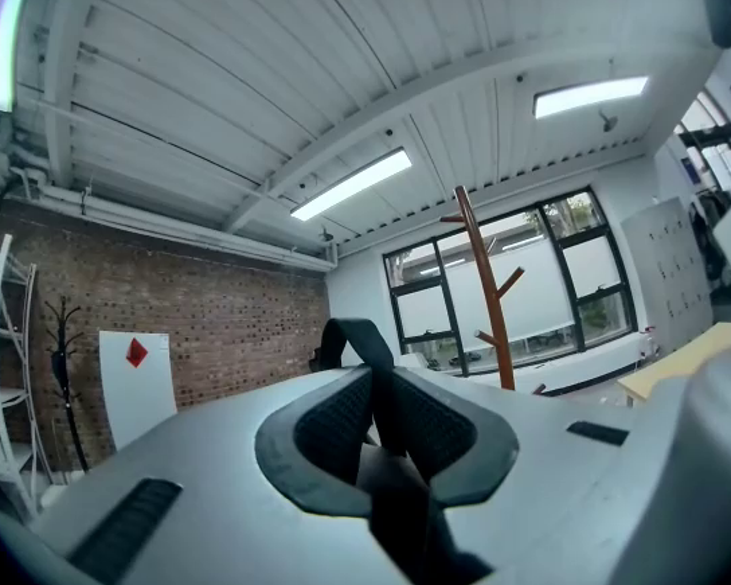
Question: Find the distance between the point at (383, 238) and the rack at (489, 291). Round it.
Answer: 9 feet

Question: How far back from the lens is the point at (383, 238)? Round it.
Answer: 10 feet

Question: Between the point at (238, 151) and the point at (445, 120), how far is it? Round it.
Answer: 6 feet

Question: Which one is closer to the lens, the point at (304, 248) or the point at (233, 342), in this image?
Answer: The point at (233, 342)

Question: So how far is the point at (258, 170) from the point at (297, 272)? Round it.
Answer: 6 feet

